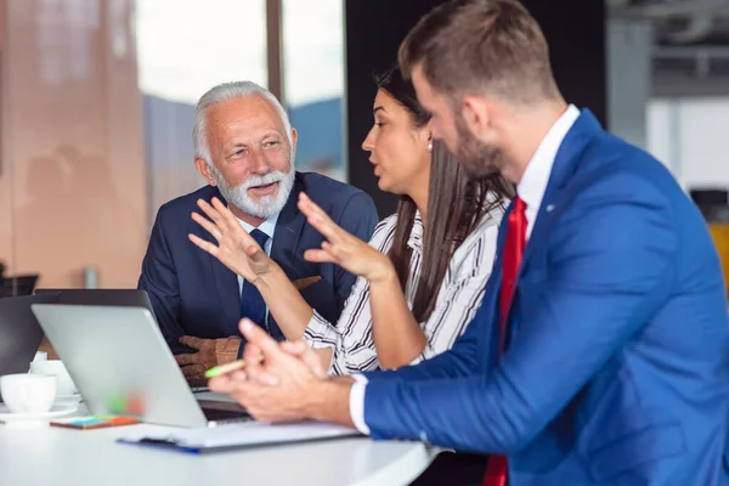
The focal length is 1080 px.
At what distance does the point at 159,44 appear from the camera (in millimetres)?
5711

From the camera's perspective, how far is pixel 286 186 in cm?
328

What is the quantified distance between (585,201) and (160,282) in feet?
6.43

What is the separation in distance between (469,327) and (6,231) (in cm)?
387

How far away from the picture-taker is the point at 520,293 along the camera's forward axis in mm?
1766

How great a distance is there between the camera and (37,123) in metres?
5.49

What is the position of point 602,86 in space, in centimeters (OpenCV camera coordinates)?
(166, -109, 754)

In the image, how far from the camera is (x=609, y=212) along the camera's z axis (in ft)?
5.33

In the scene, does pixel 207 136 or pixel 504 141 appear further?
pixel 207 136

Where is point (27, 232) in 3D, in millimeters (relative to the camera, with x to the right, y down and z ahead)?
(-1710, -52, 5480)

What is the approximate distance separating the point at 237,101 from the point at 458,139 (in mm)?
1580

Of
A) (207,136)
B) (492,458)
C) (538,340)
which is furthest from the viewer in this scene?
(207,136)

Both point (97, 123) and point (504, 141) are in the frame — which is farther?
point (97, 123)

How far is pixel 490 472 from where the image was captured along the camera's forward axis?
6.51ft

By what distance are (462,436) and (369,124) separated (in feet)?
16.3

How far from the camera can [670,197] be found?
5.53ft

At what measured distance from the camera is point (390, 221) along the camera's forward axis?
9.48 ft

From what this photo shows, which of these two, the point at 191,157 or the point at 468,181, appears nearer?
the point at 468,181

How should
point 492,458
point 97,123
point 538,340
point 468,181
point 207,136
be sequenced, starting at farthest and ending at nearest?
point 97,123 > point 207,136 > point 468,181 > point 492,458 > point 538,340

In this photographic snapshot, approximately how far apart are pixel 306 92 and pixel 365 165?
61 cm

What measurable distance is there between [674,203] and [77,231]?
433 centimetres

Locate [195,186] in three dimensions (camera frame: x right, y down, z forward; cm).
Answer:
(-91, -30, 583)

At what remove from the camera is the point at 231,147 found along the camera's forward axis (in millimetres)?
3283
